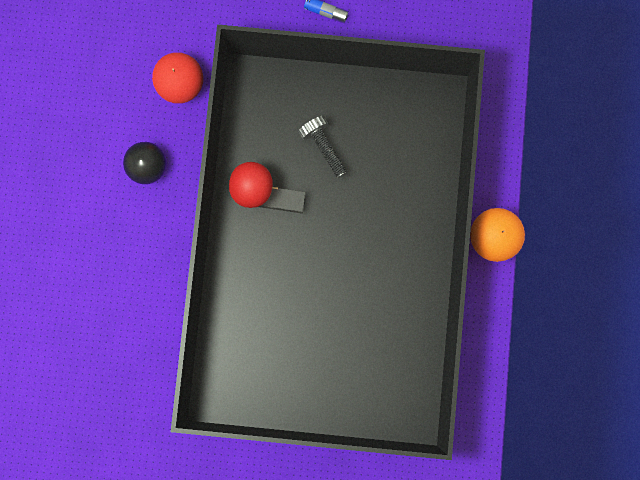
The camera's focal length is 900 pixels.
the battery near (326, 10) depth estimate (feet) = 5
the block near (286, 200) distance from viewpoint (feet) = 5
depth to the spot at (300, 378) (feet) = 5
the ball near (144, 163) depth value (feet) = 5
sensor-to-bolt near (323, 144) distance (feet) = 5
